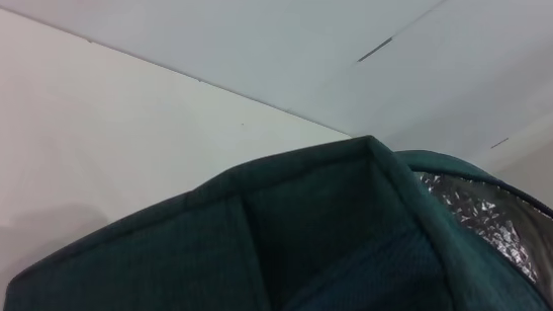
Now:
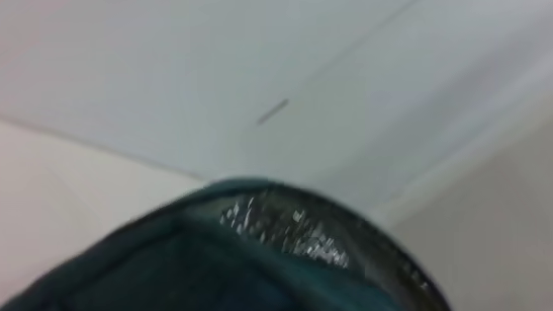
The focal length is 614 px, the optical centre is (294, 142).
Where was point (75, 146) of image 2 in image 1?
[174, 68]
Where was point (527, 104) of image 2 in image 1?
out of view
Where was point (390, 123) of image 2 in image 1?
[502, 62]
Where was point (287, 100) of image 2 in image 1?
[392, 32]
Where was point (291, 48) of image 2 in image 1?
out of view
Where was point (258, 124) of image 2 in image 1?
[359, 56]
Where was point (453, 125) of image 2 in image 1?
out of view
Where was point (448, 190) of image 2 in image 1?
out of view
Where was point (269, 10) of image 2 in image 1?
out of view
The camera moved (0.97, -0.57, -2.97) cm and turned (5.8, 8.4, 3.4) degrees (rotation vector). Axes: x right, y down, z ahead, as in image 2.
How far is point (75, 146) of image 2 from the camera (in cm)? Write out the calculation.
Same point in image 1: (174, 68)
Lens distortion: small
Without the rotation = (174, 68) rotated by (-5.8, -8.4, -3.4) degrees = (76, 139)
Shift in y = 139 − 146 = -7 px, too small to triangulate
Estimated depth ≈ 54.5 cm
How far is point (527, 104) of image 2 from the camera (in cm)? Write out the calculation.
Same point in image 1: out of view, so can't triangulate
Estimated depth ≈ 135.3 cm
